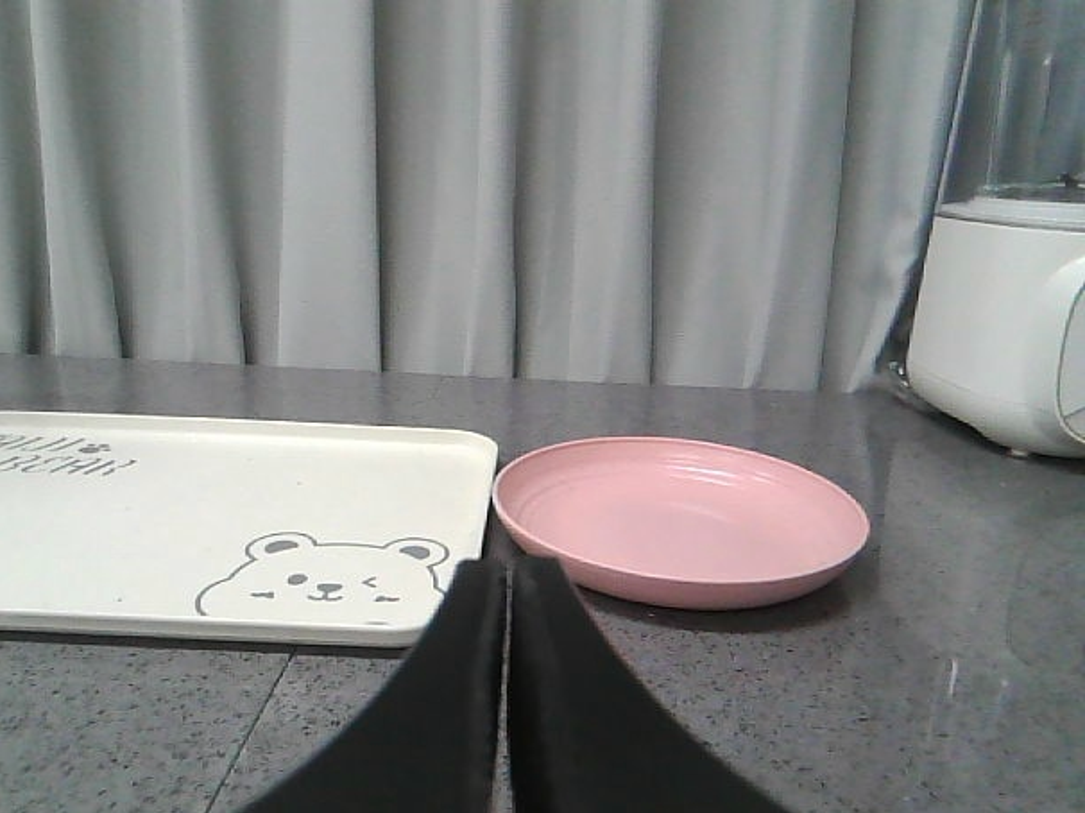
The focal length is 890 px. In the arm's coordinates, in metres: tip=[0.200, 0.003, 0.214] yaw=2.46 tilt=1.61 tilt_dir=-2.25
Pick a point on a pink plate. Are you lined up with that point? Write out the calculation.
Pink plate: at (681, 523)
Where the gripper would land if lowered straight down: below the image
Gap right in the image ~ 0.106 m
Gap up in the image ~ 0.352 m
Image right, in the arm's axes = (cos(yaw), sin(yaw)) = (cos(2.46), sin(2.46)) = (-0.777, 0.630)
Image up, in the arm's axes = (-sin(yaw), cos(yaw)) = (-0.630, -0.777)
Move = gap right * image right + gap up * image up = 0.106 * (-0.777, 0.630) + 0.352 * (-0.630, -0.777) = (-0.304, -0.207) m
New position = tip + move = (0.200, 0.003) + (-0.304, -0.207) = (-0.104, -0.204) m
Distance to move = sqrt((-0.304)**2 + (-0.207)**2) = 0.368 m
Lined up (within 0.02 m)? 0.368 >= 0.02, so no
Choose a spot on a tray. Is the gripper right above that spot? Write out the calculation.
Tray: at (88, 523)
Where the gripper would land if lowered straight down: below the image
Gap right in the image ~ -0.223 m
Gap up in the image ~ 0.341 m
Image right, in the arm's axes = (cos(yaw), sin(yaw)) = (cos(2.46), sin(2.46)) = (-0.777, 0.630)
Image up, in the arm's axes = (-sin(yaw), cos(yaw)) = (-0.630, -0.777)
Move = gap right * image right + gap up * image up = -0.223 * (-0.777, 0.630) + 0.341 * (-0.630, -0.777) = (-0.042, -0.405) m
New position = tip + move = (0.200, 0.003) + (-0.042, -0.405) = (0.158, -0.402) m
Distance to move = sqrt((-0.042)**2 + (-0.405)**2) = 0.407 m
Lined up (within 0.02 m)? 0.407 >= 0.02, so no
